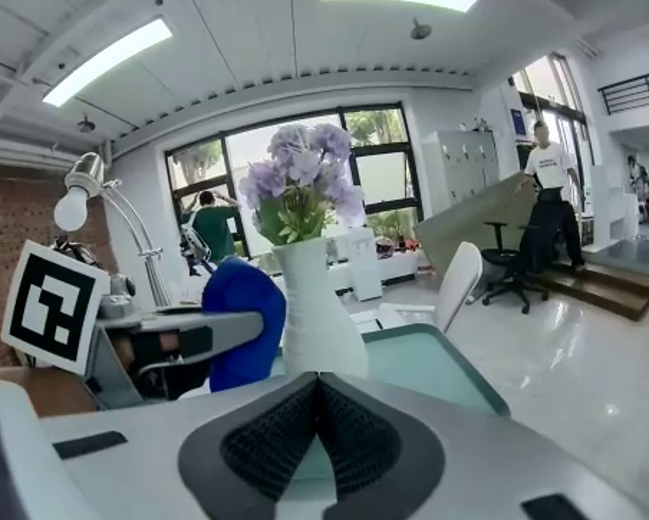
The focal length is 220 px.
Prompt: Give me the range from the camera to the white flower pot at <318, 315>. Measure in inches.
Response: Approx. 8.9 in

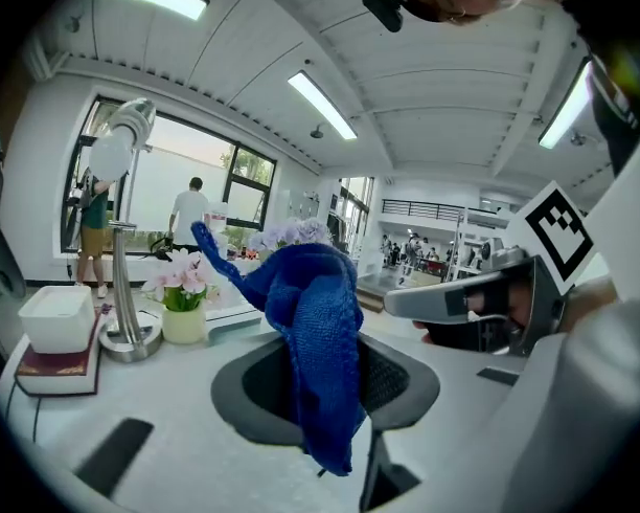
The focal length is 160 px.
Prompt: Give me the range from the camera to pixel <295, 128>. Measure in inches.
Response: Approx. 91.9 in

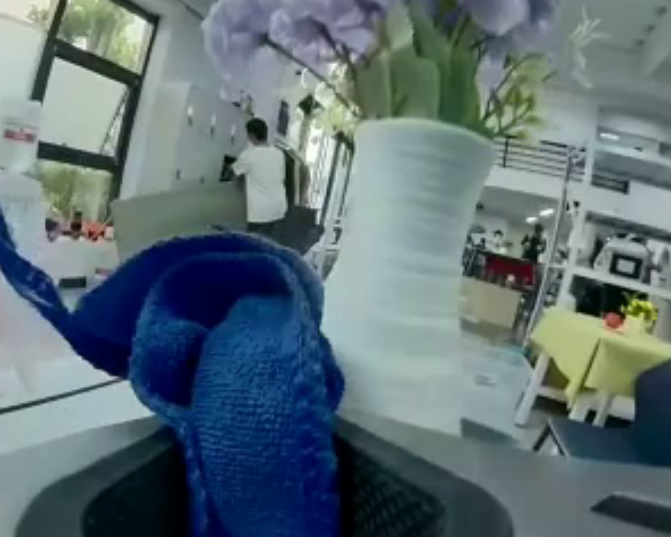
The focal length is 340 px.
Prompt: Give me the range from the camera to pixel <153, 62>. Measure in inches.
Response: Approx. 98.2 in

